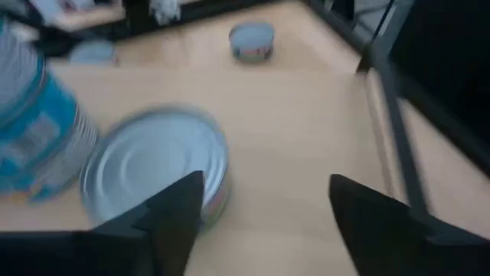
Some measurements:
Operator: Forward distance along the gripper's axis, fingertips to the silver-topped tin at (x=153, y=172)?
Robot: 2.6 centimeters
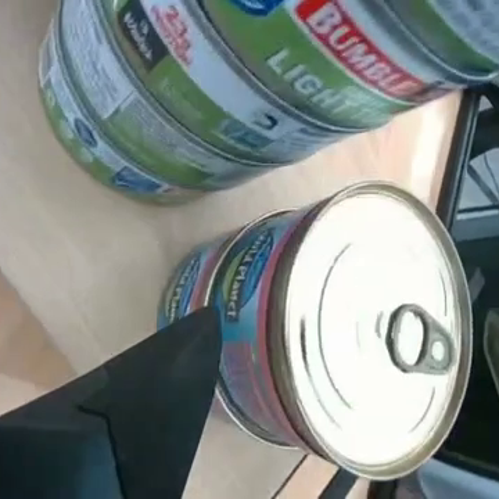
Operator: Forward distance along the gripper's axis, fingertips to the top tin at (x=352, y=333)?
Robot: 1.2 centimeters
